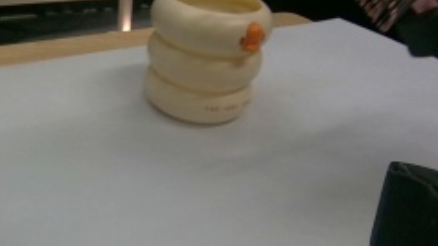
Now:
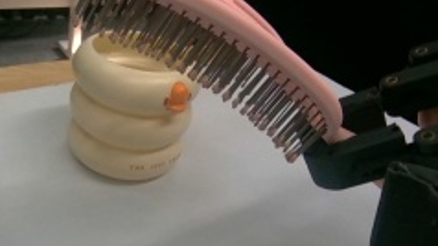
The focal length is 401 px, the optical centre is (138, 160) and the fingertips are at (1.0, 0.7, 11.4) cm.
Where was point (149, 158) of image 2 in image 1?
[224, 100]
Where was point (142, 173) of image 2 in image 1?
[217, 115]
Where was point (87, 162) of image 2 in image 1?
[163, 107]
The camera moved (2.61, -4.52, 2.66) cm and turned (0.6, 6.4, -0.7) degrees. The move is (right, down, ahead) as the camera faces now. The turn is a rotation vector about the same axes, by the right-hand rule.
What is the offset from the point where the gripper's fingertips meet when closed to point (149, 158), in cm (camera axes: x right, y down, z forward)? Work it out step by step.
In image 1: (224, 100)
Lens distortion: small
Without the rotation = (224, 100) rotated by (-0.6, -6.4, 0.7) degrees = (179, 106)
Parallax in y = 106 - 158 = -52 px
Pixels from centre = 106 - 160 = -54 px
Depth = (focal length · move down - pixels from centre · move ahead) / parallax = (401 · (-4.52) - (-54) · 2.66) / (-52) = (-1812.52 - (-143.64)) / (-52) = -1668.88 / (-52) = 32.1 cm
Right of the camera = (x - centre x) · depth / focal length = (149 - 138) · 32.1 / 401 = 0.9 cm
Down from the camera = (y - centre y) · depth / focal length = (158 - 160) · 32.1 / 401 = -0.2 cm
From the fingertips = (right, down, depth) - fingertips = (0.9, -0.2, 32.1) - (1.0, 0.7, 11.4) = (-0.1, -0.9, 20.7) cm
Is that point where the fingertips would close? no
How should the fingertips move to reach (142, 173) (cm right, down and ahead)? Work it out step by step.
In image 1: (217, 115)
Lens distortion: small
Without the rotation = (217, 115) rotated by (-0.6, -6.4, 0.7) degrees = (172, 121)
Parallax in y = 121 - 173 = -52 px
Pixels from centre = 121 - 160 = -39 px
Depth = (focal length · move down - pixels from centre · move ahead) / parallax = (401 · (-4.52) - (-39) · 2.66) / (-52) = (-1812.52 - (-103.74)) / (-52) = -1708.78 / (-52) = 32.9 cm
Right of the camera = (x - centre x) · depth / focal length = (142 - 138) · 32.9 / 401 = 0.3 cm
Down from the camera = (y - centre y) · depth / focal length = (173 - 160) · 32.9 / 401 = 1.1 cm
From the fingertips = (right, down, depth) - fingertips = (0.3, 1.1, 32.9) - (1.0, 0.7, 11.4) = (-0.7, 0.4, 21.5) cm
Is that point where the fingertips would close? no
